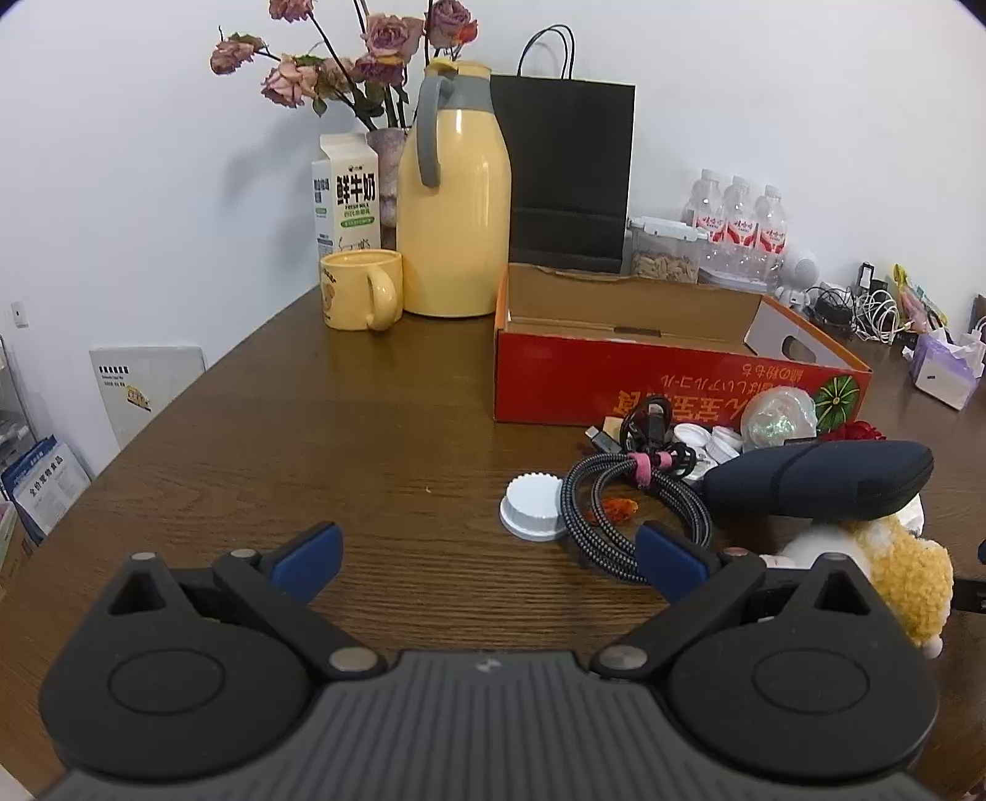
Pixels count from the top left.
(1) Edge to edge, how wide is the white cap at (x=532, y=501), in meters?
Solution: About 0.032 m
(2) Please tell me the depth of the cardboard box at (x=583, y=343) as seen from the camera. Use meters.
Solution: About 0.300 m
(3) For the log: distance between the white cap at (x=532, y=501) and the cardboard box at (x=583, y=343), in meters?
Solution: About 0.117 m
